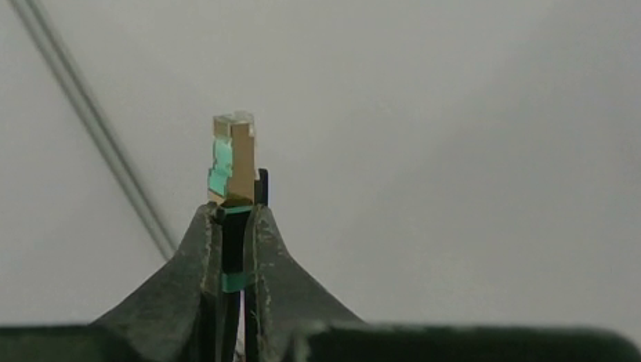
What's the distance from my viewpoint to the surface at (171, 64)? Round it. 29 inches
Which has the lower depth value, the surface at (82, 277) or the surface at (560, 133)? the surface at (560, 133)
How far back from the lens is the surface at (263, 109)? Round it. 27 inches
Say the depth of the surface at (72, 53). Round it. 33 inches
What distance separates the surface at (609, 7) from the surface at (263, 109)? Round it. 15 inches
How do the surface at (609, 7) and the surface at (364, 283) compare, which is closer to the camera? the surface at (609, 7)
How distant is the surface at (72, 53) from the surface at (560, 133)? Round it. 26 inches
